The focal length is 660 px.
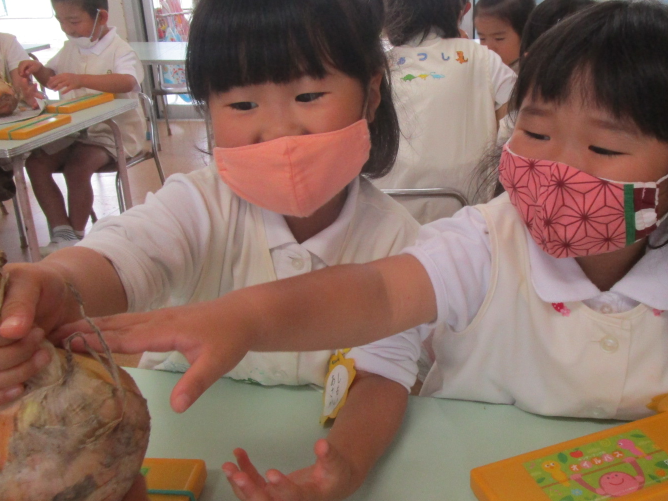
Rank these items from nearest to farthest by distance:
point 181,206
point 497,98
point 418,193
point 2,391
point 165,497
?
point 2,391
point 165,497
point 181,206
point 418,193
point 497,98

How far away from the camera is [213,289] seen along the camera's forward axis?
117 cm

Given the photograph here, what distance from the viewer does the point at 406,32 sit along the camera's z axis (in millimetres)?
2276

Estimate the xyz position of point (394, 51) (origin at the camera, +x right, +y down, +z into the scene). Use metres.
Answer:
(0.21, -0.68, 2.22)

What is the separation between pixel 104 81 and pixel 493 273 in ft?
8.66

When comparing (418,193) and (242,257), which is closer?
(242,257)

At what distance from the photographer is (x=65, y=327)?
2.15ft

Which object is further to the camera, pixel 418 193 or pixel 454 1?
pixel 454 1

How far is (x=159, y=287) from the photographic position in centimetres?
102

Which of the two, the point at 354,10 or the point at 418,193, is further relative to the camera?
the point at 418,193

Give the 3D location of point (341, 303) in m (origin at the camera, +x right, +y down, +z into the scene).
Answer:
(0.01, 0.06, 0.79)

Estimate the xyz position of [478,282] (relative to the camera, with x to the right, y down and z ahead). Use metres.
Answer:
(0.21, 0.05, 0.94)

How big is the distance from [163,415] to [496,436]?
464 millimetres

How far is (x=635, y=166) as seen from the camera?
85 centimetres

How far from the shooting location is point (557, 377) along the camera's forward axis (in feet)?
3.11

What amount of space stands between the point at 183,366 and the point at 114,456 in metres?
0.57

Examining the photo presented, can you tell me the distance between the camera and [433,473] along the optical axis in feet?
2.67

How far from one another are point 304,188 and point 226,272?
0.83 ft

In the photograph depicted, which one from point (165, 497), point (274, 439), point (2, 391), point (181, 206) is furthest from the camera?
point (181, 206)

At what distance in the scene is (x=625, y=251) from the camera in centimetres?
100

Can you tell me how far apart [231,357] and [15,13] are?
298 inches

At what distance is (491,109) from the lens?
86.5 inches

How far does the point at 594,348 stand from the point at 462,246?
240 millimetres
